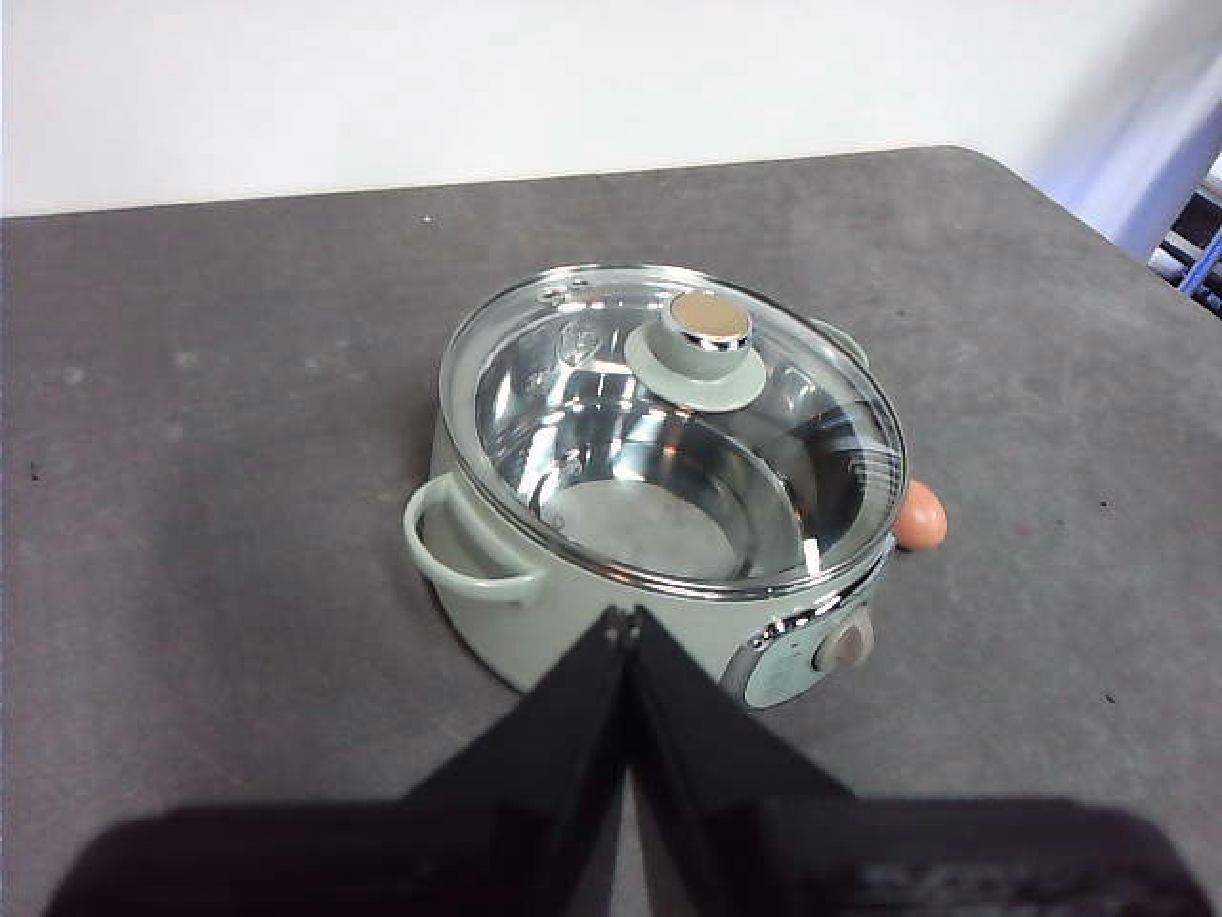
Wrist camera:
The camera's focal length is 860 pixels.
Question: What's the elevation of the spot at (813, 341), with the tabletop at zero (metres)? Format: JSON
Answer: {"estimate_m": 0.131}

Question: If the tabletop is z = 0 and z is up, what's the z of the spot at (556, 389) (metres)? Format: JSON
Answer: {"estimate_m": 0.088}

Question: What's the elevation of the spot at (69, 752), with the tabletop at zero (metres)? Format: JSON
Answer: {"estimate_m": 0.000}

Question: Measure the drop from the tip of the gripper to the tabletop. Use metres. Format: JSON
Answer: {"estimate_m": 0.304}

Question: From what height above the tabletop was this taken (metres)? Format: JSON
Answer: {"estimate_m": 0.416}

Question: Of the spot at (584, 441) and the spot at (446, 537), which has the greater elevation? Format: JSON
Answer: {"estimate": "spot at (446, 537)"}

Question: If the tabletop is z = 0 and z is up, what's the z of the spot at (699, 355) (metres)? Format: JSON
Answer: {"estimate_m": 0.182}

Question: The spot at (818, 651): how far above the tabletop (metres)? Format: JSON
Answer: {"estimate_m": 0.089}

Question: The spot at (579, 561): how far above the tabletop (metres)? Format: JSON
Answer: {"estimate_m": 0.134}

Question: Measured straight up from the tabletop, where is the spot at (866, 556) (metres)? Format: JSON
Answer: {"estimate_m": 0.129}

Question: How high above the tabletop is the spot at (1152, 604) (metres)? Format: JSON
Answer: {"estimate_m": 0.000}

